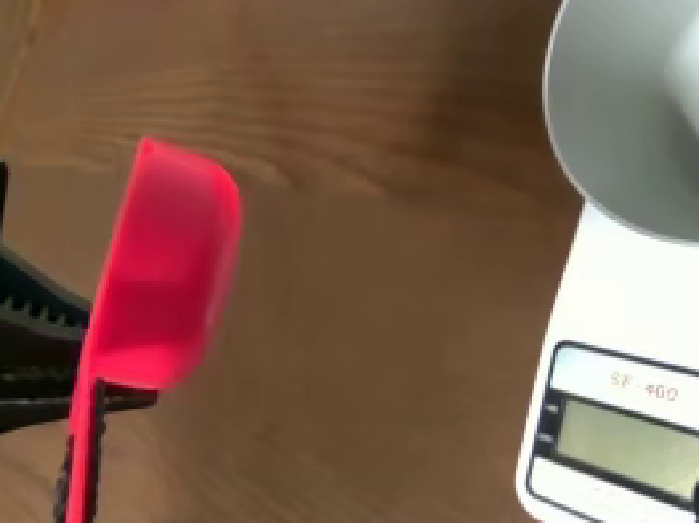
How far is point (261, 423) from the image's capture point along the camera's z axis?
0.439m

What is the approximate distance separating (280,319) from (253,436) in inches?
2.45

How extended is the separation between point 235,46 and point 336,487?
307 mm

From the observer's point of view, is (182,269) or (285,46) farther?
(285,46)

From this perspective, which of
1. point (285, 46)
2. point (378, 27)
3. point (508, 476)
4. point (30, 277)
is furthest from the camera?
point (285, 46)

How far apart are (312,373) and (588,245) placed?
0.535 ft

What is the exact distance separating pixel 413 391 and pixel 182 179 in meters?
0.199

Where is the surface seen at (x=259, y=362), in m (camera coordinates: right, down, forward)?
(-0.049, 0.054, 0.454)

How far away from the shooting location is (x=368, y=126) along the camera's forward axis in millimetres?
446

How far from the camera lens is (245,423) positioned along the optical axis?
450mm

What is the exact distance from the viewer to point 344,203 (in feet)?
1.453

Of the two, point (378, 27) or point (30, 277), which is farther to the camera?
point (378, 27)

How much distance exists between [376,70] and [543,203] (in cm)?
13.8

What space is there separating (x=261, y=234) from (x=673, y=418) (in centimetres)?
26.3

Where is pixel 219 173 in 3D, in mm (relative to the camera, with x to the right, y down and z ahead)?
(-33, -22, 212)

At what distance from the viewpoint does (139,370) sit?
196 millimetres

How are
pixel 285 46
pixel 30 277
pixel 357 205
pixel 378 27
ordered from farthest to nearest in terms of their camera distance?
pixel 285 46
pixel 378 27
pixel 357 205
pixel 30 277

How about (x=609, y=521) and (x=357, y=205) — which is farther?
(x=357, y=205)

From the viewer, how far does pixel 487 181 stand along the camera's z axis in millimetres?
380

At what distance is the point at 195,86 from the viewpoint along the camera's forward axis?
589 millimetres

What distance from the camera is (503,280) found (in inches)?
14.15

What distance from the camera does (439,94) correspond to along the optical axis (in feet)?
1.366

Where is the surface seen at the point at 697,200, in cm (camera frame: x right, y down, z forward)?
(9.7, -1.7, 25.9)
